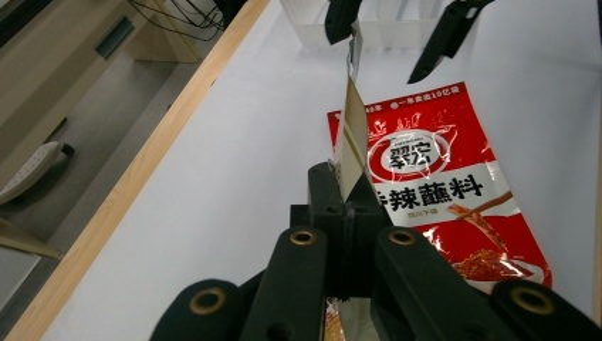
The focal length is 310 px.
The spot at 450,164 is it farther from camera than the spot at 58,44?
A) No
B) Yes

A

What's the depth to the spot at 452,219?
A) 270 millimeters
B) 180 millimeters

A

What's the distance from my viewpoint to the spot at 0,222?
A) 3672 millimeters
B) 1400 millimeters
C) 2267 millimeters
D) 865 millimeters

B

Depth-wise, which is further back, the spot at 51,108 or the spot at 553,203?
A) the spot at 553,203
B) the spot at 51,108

B

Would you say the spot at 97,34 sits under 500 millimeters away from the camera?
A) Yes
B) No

B

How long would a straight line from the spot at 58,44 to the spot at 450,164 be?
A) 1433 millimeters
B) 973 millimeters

A

